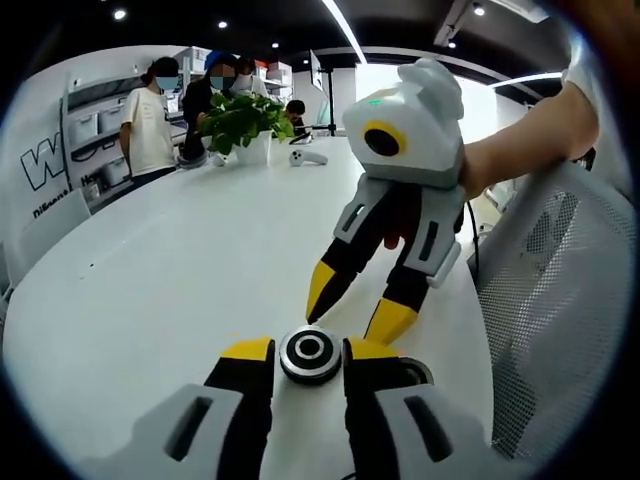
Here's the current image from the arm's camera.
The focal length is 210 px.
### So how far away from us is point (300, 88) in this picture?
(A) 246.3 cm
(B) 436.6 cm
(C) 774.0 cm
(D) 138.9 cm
(B) 436.6 cm

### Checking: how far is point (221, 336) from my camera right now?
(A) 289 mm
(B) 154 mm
(B) 154 mm

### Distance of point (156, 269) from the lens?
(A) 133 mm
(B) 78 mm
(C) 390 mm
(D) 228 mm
(D) 228 mm

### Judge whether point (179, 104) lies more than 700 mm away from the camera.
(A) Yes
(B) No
(A) Yes

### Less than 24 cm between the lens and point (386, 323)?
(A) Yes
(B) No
(A) Yes

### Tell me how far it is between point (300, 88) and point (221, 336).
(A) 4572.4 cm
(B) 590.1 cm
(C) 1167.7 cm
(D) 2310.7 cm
(B) 590.1 cm

